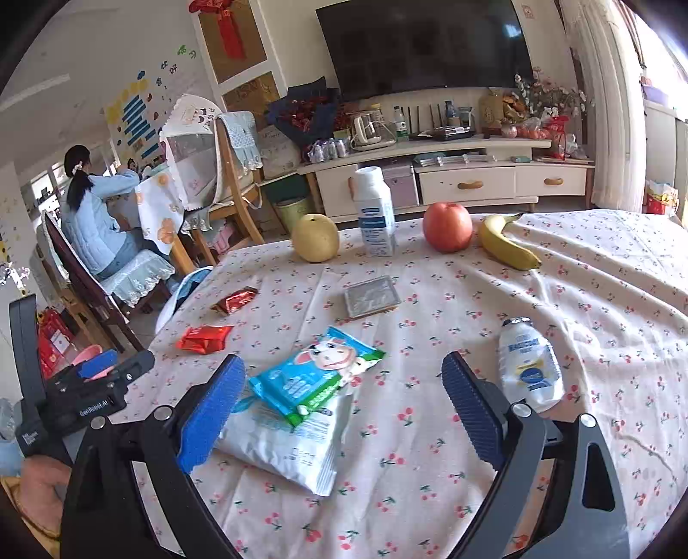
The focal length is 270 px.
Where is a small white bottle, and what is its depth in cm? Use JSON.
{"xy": [531, 366], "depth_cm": 18.0}
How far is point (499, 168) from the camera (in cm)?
112.9
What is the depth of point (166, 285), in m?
1.389
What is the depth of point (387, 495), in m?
0.149
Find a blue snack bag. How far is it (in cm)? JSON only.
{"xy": [314, 374], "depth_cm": 22.6}
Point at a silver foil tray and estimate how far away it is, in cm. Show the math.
Location: (372, 296)
Endpoints: (345, 304), (395, 290)
Apparent span = √((395 - 345)² + (304 - 290)²) = 52 px
True span ≈ 6.5 cm
Depth = focal length × true span / apparent span = 270 × 6.5 / 52 = 33.8 cm
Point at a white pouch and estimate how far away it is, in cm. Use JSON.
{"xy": [284, 443], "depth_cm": 18.4}
